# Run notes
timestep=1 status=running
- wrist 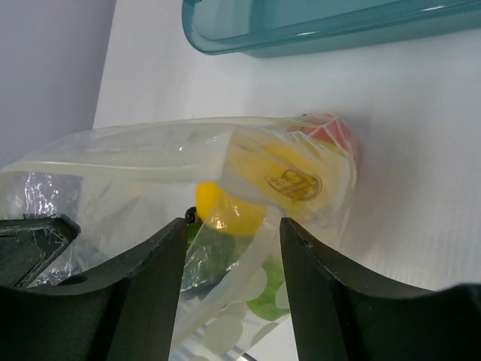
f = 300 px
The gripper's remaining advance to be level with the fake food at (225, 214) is 2.5 cm.
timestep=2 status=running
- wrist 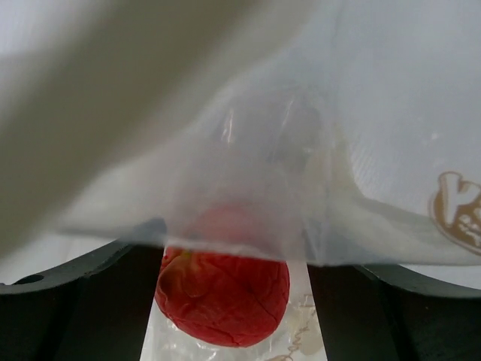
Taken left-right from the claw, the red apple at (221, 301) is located 0.4 cm to the left.
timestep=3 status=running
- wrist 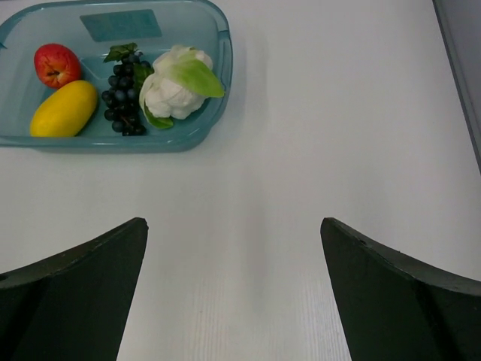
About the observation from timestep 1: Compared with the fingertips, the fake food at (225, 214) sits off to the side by 0.6 cm to the left.
